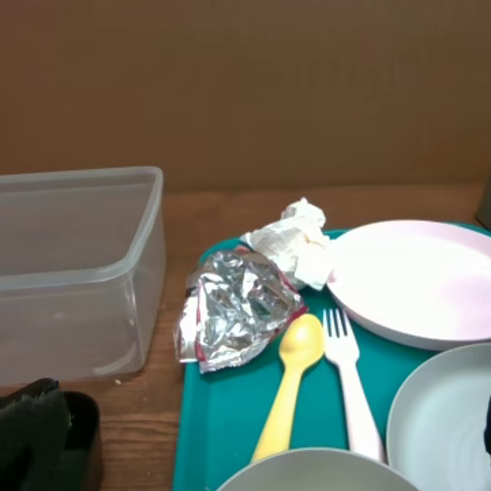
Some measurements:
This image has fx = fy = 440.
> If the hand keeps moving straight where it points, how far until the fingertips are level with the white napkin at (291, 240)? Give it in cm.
~27.1cm
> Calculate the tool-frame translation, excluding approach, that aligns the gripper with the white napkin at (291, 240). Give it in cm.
1.0cm to the right, 9.0cm down
